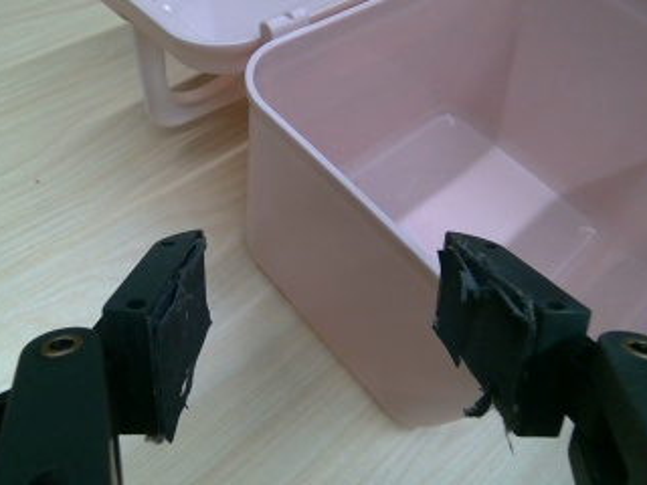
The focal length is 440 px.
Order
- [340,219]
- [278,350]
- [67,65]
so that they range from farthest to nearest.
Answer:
[67,65] > [278,350] > [340,219]

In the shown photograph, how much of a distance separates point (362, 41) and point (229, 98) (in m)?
0.129

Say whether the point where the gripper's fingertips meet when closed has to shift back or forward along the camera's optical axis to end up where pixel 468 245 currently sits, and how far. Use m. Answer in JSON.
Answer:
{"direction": "back", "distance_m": 0.019}

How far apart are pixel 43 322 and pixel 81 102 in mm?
165

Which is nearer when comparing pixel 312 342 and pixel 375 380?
pixel 375 380

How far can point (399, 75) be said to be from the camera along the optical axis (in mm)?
262

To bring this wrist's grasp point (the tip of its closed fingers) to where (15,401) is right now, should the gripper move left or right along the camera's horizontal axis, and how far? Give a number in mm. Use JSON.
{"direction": "left", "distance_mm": 39}

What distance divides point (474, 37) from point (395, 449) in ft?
0.813

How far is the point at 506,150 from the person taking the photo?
1.111 feet

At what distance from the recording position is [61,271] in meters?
0.235

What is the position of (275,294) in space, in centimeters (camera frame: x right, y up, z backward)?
(-2.8, -3.0, -25.2)

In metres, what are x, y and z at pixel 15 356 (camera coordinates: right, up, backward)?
(-0.157, -0.058, -0.209)

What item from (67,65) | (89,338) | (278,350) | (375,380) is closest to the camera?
(89,338)

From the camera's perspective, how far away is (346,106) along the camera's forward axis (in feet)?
0.796

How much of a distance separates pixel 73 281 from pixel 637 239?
345 millimetres

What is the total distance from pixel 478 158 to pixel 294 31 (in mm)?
206

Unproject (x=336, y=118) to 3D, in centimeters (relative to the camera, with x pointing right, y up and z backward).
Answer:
(0.7, 6.9, -24.5)

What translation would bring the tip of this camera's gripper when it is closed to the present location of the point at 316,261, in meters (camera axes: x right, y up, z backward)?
(-0.003, -0.001, -0.076)

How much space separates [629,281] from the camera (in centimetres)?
29.6

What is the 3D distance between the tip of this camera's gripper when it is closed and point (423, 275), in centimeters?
3.7

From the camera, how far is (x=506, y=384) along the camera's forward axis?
0.079 meters

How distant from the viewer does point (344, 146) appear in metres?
0.279

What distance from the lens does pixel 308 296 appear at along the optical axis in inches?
8.67

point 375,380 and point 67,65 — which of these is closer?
point 375,380

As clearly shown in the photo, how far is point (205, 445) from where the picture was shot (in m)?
0.207

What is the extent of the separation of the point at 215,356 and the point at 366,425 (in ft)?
0.281

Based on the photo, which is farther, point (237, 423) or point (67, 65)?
point (67, 65)
